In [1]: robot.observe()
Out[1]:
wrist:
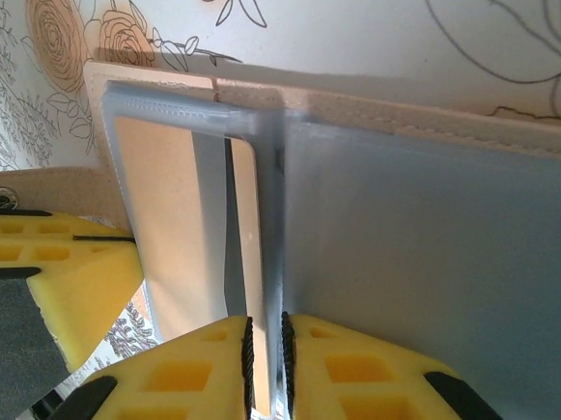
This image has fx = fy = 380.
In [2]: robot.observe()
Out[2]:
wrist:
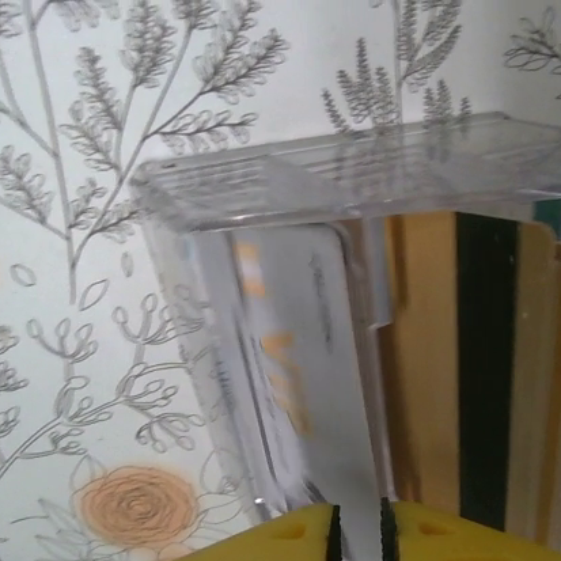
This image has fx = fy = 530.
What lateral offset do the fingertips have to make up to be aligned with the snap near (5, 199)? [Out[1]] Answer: Just about 97 millimeters left.
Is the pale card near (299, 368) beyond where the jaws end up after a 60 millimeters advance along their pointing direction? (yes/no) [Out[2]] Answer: no
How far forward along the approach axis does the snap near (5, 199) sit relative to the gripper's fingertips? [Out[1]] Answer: It's 55 millimeters.
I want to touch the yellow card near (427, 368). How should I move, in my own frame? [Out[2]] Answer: Head 15 millimeters right, 14 millimeters up and 32 millimeters forward.
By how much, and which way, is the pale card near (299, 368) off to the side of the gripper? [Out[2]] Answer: Just about 13 millimeters left.
